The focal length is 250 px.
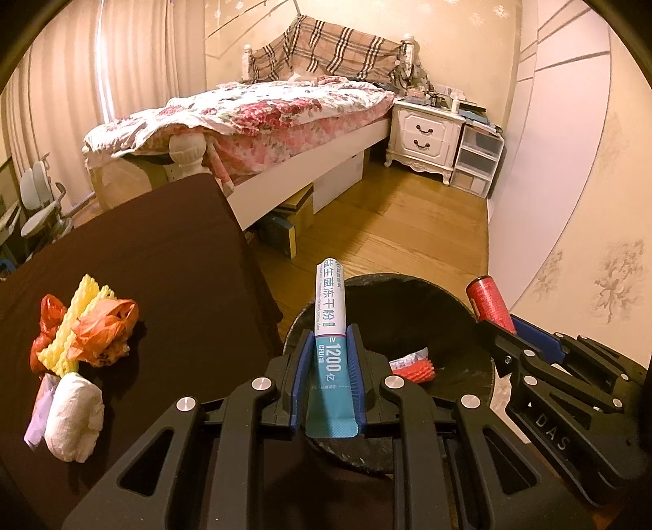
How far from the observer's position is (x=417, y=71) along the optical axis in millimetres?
1456

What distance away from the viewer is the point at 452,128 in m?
1.375

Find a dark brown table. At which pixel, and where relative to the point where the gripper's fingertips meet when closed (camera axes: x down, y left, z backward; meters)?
[163,261], offset (-0.047, 0.154, -0.068)

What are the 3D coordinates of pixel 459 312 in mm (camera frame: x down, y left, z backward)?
(56, -191, -324)

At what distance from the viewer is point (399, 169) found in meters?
1.815

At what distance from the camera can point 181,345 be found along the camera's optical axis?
14.3 centimetres

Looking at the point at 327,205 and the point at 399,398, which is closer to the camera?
the point at 399,398

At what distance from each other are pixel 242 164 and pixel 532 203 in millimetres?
986

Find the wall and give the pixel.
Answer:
(571, 245)

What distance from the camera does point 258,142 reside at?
26.16 inches

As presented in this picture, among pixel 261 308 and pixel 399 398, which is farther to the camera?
pixel 261 308

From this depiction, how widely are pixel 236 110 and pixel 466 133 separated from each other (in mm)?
1585

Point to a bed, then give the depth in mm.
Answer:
(265, 118), 625 mm

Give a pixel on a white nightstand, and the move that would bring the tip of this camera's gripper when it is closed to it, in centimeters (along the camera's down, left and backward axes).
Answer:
[424,139], offset (-101.5, -70.5, -139.8)

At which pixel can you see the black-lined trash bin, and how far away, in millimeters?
(457, 302), 325 millimeters

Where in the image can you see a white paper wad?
(73,412)

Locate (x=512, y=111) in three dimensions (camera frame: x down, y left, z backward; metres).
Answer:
(-1.207, -1.373, -1.158)

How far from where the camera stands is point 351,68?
1.595m

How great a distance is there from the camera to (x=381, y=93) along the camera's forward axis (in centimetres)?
134.3

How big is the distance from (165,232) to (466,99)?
2261 mm

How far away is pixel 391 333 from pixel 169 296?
1.067ft

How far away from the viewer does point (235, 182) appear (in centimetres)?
66.7

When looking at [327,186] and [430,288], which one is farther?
[327,186]
